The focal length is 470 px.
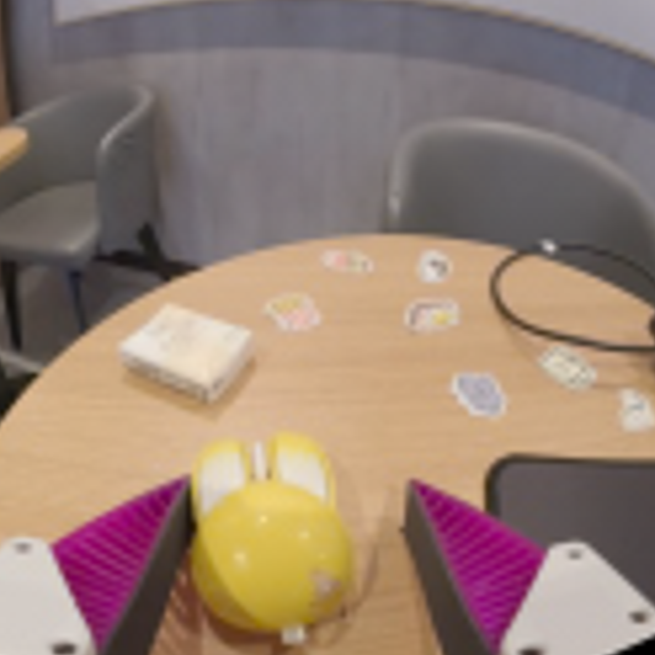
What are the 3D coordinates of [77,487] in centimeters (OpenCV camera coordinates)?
(-12.0, 7.8, 19.4)

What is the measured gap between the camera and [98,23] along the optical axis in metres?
1.162

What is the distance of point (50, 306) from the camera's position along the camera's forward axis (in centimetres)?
157.1

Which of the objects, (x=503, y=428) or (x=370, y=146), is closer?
(x=503, y=428)

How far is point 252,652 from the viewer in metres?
0.143

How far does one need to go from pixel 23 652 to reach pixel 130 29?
5.257 ft

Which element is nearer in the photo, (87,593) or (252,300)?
(87,593)

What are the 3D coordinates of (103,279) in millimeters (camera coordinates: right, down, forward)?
(-892, -193, 1712)

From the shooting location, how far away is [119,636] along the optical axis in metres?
0.073

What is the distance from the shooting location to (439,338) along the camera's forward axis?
0.981 ft

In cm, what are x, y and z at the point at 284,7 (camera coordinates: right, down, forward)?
(-10.1, -85.7, 103.2)

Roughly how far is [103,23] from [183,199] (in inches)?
27.80

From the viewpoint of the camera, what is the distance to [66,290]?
165.0 centimetres

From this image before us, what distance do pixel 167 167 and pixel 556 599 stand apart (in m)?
1.623

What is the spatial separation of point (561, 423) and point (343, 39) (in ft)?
3.785

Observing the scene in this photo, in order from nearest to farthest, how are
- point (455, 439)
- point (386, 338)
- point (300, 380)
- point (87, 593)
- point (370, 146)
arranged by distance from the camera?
point (87, 593), point (455, 439), point (300, 380), point (386, 338), point (370, 146)

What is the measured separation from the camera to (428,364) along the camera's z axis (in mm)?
278

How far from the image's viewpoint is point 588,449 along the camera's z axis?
0.742ft

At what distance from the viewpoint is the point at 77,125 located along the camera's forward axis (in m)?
1.349

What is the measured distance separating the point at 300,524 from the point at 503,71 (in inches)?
47.49

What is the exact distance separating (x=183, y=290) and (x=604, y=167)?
964 mm

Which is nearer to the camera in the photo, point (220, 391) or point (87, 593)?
point (87, 593)

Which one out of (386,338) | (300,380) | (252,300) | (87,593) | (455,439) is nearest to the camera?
(87,593)
